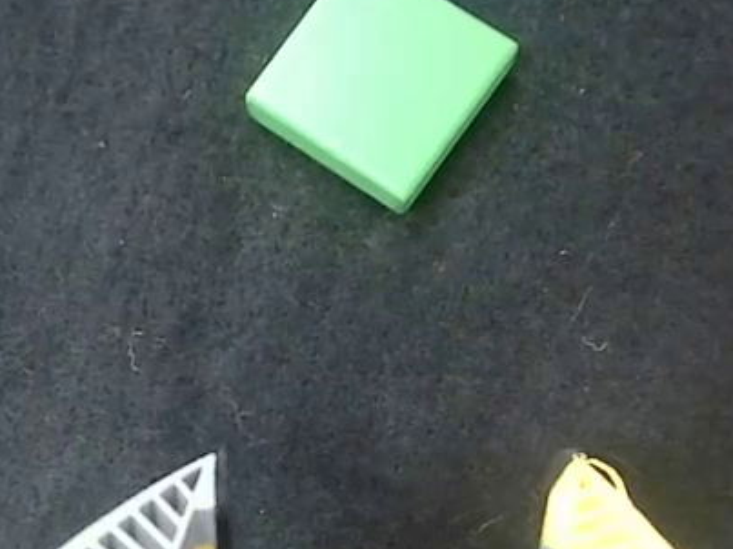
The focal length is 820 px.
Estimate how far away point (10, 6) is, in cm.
16.8
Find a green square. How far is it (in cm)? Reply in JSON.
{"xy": [384, 77], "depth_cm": 14.8}
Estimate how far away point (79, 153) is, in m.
0.161
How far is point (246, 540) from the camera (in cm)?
14.7
